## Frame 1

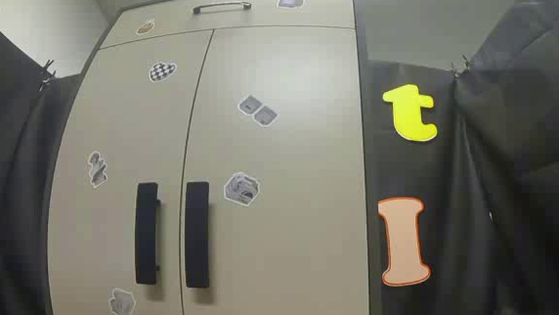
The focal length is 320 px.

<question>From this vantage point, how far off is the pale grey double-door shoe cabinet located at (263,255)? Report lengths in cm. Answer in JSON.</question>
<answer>{"value_cm": 37}</answer>
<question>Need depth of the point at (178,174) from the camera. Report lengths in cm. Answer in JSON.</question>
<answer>{"value_cm": 43}</answer>
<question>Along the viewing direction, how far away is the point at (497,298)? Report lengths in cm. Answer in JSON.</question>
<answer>{"value_cm": 81}</answer>
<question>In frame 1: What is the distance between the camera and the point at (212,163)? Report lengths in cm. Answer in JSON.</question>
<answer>{"value_cm": 43}</answer>
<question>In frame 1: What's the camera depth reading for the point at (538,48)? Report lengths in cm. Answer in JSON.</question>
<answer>{"value_cm": 56}</answer>
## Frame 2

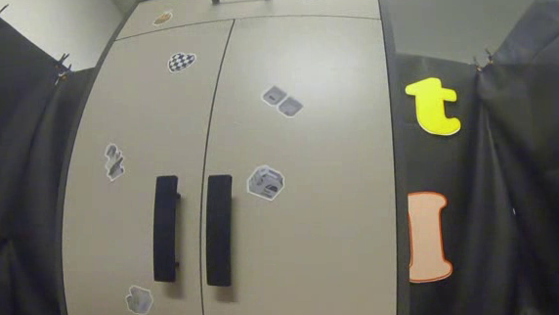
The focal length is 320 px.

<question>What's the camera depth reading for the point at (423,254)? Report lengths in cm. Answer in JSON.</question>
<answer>{"value_cm": 89}</answer>
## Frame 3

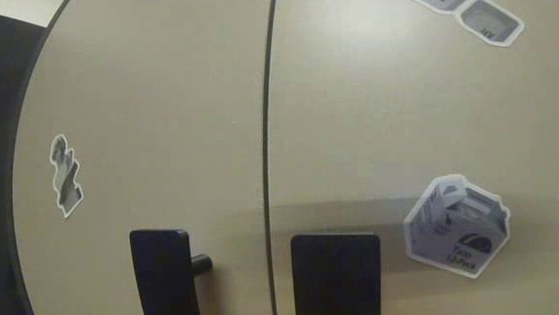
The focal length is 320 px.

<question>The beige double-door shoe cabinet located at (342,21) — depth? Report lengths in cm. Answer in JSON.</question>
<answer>{"value_cm": 14}</answer>
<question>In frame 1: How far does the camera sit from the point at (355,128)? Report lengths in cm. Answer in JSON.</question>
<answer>{"value_cm": 43}</answer>
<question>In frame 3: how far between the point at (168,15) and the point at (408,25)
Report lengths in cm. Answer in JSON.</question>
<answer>{"value_cm": 15}</answer>
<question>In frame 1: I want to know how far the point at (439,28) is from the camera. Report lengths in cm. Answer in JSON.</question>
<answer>{"value_cm": 128}</answer>
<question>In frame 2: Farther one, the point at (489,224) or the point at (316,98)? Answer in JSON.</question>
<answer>{"value": "point at (489,224)"}</answer>
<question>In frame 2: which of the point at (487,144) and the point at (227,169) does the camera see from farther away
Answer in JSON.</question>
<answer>{"value": "point at (487,144)"}</answer>
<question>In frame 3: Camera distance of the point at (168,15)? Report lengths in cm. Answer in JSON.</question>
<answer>{"value_cm": 18}</answer>
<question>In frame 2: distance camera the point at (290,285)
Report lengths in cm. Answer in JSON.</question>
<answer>{"value_cm": 34}</answer>
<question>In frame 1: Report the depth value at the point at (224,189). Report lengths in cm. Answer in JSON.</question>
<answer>{"value_cm": 41}</answer>
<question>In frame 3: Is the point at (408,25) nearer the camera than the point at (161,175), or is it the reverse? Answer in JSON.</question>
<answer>{"value": "point at (408,25)"}</answer>
